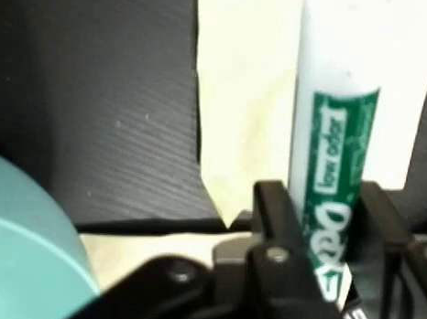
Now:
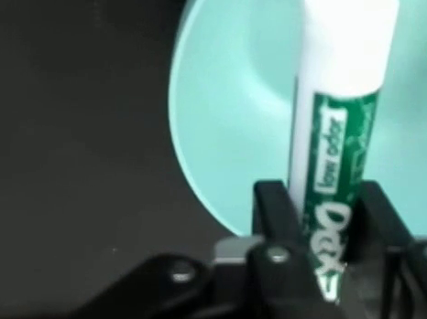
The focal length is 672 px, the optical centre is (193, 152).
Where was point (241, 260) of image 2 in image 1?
on the gripper
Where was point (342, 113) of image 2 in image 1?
moved
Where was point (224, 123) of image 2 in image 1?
out of view
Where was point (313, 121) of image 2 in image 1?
moved
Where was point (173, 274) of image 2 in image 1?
on the gripper
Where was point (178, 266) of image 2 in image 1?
on the gripper
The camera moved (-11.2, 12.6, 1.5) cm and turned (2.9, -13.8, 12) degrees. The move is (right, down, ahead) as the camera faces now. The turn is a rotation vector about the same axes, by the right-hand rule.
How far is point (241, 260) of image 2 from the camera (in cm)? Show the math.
Same point in image 1: it moves with the camera, so can't triangulate
Depth by eye ≈ 13.2 cm
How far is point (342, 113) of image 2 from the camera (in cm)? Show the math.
Same point in image 1: it moved, so can't triangulate
Depth by eye ≈ 14.0 cm
